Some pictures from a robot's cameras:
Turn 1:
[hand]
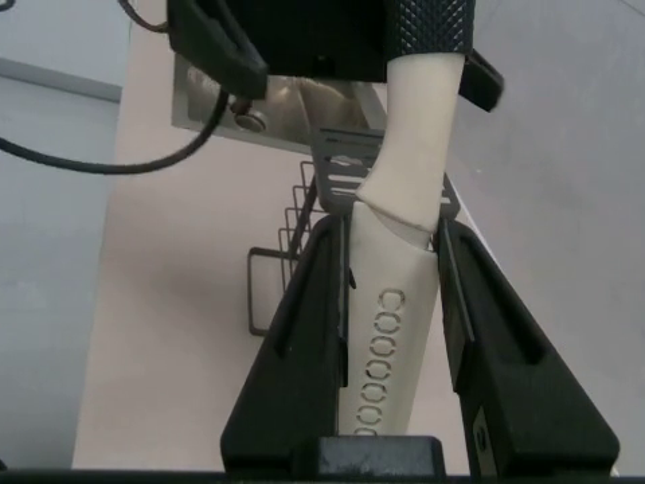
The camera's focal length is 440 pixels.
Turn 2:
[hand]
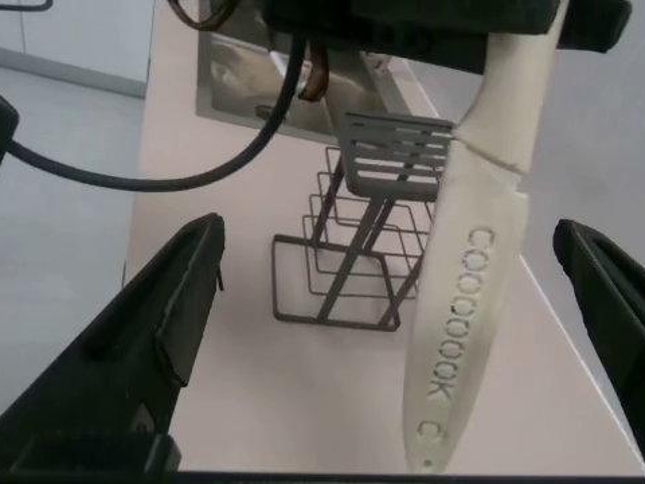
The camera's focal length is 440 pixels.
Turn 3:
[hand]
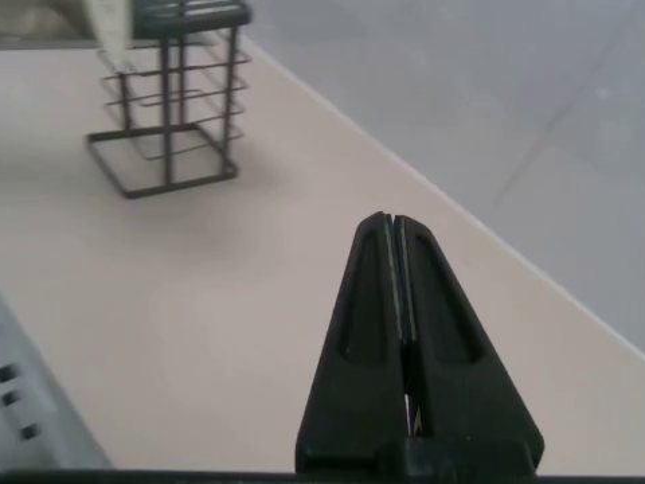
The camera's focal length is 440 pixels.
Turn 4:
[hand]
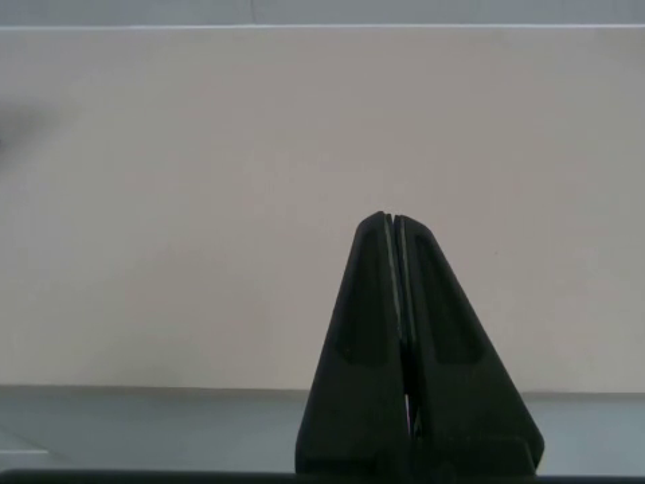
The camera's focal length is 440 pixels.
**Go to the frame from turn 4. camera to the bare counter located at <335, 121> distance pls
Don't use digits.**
Five hundred thirty-nine millimetres.

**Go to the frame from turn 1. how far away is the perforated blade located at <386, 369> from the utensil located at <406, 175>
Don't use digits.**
Fifty-four millimetres.

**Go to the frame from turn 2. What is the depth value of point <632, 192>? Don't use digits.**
Five hundred forty-nine millimetres.

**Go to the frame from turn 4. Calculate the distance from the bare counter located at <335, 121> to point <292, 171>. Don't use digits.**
One hundred one millimetres.

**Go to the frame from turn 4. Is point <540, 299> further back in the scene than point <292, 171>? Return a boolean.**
False

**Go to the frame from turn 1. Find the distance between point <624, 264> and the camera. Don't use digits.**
Five hundred thirty millimetres.

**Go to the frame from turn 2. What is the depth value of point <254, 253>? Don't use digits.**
Five hundred fifty-three millimetres.

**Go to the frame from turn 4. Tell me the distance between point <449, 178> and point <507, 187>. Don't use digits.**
Sixty-one millimetres.

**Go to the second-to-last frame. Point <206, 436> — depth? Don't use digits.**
Three hundred eighty-eight millimetres.

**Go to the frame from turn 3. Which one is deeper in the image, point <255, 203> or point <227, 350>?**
Point <255, 203>.

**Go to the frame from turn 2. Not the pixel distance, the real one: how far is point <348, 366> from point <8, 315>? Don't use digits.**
One thousand eighty-five millimetres.

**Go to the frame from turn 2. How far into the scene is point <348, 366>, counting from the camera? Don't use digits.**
Four hundred ninety-three millimetres.

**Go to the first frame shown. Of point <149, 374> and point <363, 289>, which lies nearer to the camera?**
Point <363, 289>.

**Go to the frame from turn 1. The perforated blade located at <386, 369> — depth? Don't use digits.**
One hundred twenty-one millimetres.

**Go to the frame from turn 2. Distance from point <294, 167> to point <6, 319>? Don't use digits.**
Nine hundred fifty millimetres.

